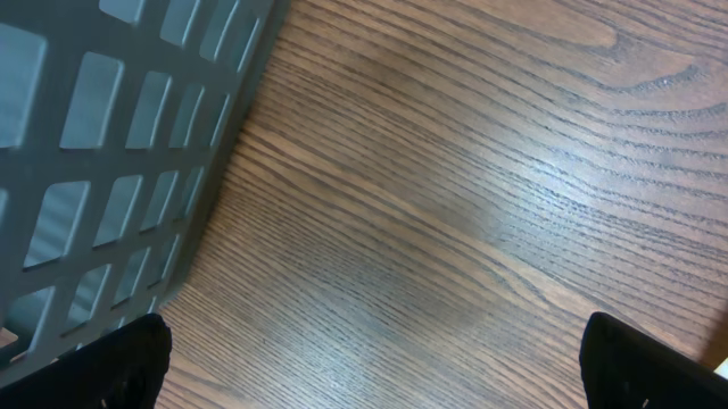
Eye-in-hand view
Prompt: Which ways, and how much each, should the gripper shift so its fingertips land on the grey basket at column 130, row 73 (mm)? Answer in a sentence.
Response: To land the fingertips on the grey basket at column 130, row 73, translate the gripper 78 mm left, 58 mm up and 59 mm forward.

